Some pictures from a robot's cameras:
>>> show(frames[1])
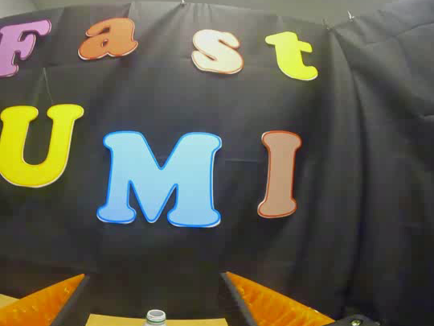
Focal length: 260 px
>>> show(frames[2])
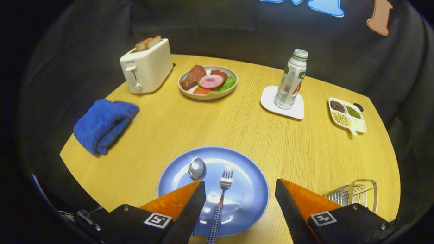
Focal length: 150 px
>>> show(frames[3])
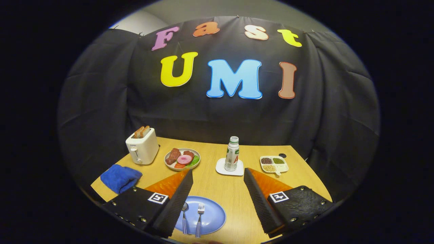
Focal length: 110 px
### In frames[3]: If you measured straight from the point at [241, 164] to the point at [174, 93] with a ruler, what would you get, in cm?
About 62.5 cm

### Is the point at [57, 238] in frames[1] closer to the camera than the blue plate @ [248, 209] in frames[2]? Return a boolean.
False

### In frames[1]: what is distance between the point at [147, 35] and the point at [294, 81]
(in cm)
About 53.7 cm

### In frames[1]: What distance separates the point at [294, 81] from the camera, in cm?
About 87.7 cm

